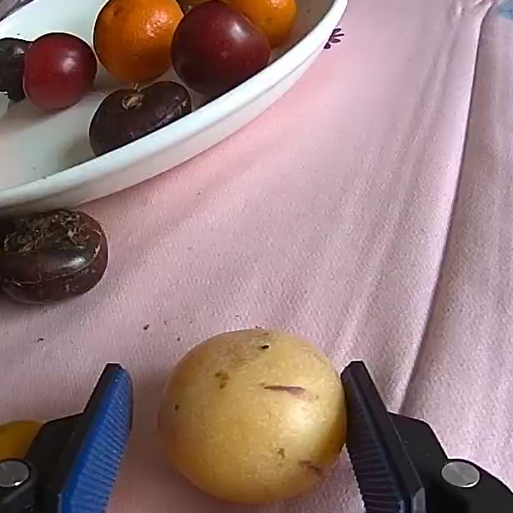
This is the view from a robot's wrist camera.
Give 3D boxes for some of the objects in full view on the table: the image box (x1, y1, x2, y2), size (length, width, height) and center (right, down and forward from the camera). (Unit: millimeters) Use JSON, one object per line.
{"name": "yellow potato", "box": [158, 329, 346, 503], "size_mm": [36, 35, 30], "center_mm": [1, 38, 111]}

